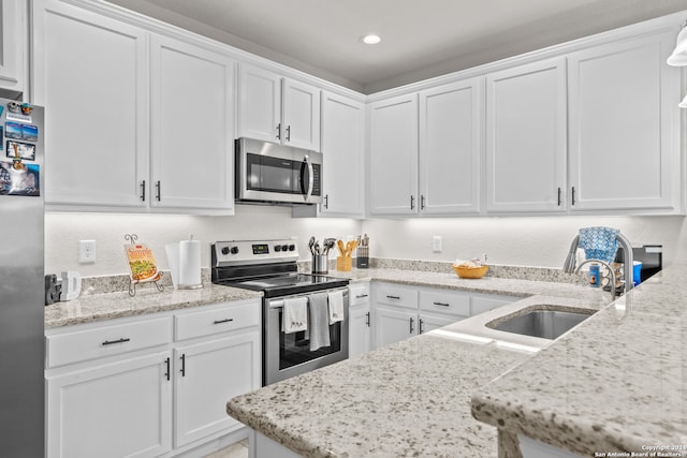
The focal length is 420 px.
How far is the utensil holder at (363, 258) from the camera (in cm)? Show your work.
Edge pixels: (362, 246), (362, 268)
Actual span ≈ 21.6 cm
Span in the image = 268 - 246 = 22 px
Distance from the camera = focal length * actual span / span in the image = 420 * 21.6 / 22 = 412.4 cm
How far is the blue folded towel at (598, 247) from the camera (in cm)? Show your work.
Edge pixels: (578, 244), (618, 244)
Actual span ≈ 20.7 cm
Span in the image = 618 - 578 = 40 px
Distance from the camera = focal length * actual span / span in the image = 420 * 20.7 / 40 = 217.3 cm
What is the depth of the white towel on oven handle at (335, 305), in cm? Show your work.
Edge pixels: (335, 291), (337, 322)
Actual span ≈ 21.7 cm
Span in the image = sqrt((337 - 335)^2 + (322 - 291)^2) = 31 px
Distance from the camera = focal length * actual span / span in the image = 420 * 21.7 / 31 = 294.0 cm
